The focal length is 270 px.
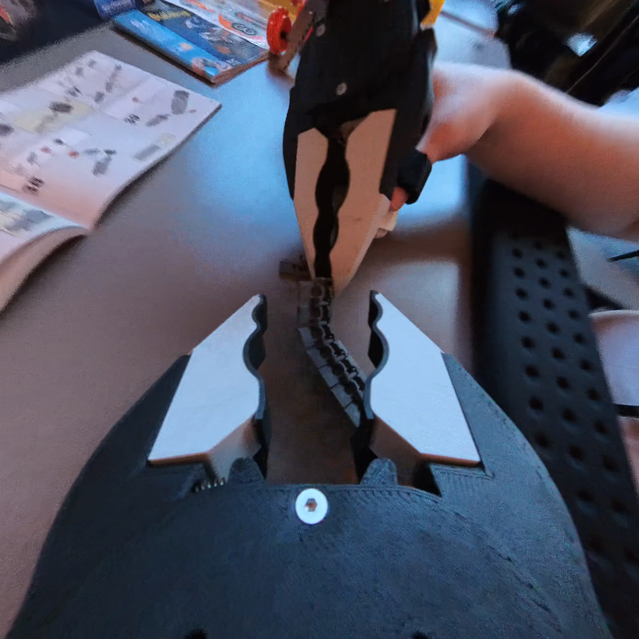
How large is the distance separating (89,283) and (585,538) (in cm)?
30.7

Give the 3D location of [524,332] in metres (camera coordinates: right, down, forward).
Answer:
(0.146, 0.010, 0.190)

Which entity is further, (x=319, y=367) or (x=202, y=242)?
(x=202, y=242)

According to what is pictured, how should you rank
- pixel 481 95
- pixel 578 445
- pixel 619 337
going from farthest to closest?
pixel 619 337 > pixel 481 95 > pixel 578 445

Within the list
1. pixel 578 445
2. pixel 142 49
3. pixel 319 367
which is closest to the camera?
pixel 319 367

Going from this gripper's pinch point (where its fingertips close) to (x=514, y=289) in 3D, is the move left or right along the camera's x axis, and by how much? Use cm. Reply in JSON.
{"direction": "right", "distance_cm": 15.1}

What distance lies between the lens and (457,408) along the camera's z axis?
0.073 metres

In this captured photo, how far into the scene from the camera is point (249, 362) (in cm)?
9.2

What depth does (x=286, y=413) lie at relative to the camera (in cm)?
15.3

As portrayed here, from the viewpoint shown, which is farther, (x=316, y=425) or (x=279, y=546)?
(x=316, y=425)

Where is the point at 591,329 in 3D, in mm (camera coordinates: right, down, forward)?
(211, 8, 208)

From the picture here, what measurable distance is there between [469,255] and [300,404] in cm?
20.5

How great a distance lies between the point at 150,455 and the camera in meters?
0.063

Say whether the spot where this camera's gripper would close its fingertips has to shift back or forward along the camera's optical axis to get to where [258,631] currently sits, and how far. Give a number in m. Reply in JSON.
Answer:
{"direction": "back", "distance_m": 0.115}

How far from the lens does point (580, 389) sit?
0.590 feet

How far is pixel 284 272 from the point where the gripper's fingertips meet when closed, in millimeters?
50

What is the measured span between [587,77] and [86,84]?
130.6 cm

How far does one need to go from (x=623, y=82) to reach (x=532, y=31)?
1.153 feet

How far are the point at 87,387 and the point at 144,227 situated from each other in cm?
10.9

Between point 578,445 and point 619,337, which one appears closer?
point 578,445

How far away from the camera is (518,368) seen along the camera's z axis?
176 millimetres

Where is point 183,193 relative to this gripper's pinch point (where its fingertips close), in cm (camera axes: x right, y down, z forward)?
(-10.3, -8.2, 5.2)

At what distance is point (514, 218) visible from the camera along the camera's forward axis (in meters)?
0.247

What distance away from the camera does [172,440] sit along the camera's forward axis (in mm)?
66

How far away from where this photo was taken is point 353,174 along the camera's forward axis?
0.147 m

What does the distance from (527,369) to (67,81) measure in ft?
1.403

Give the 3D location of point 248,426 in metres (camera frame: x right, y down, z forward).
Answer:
(-0.018, 0.028, 0.069)
